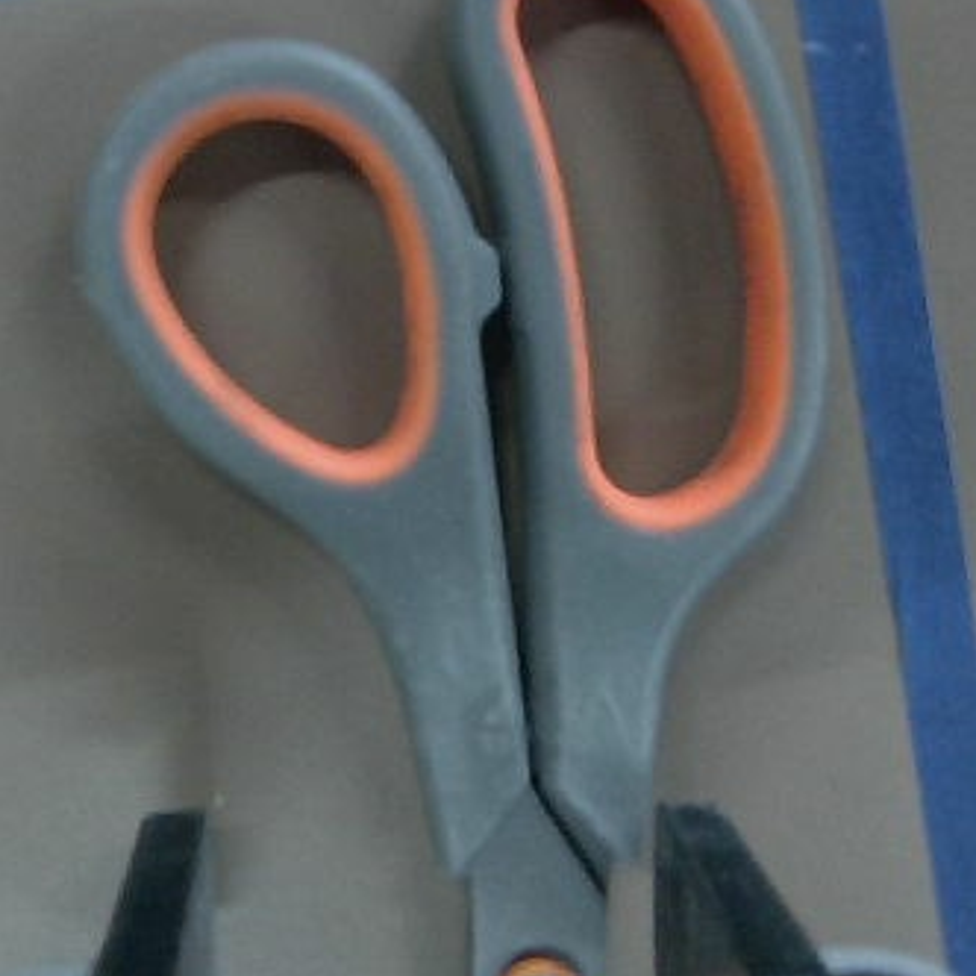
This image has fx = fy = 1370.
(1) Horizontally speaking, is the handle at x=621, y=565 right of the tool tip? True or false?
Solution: True.
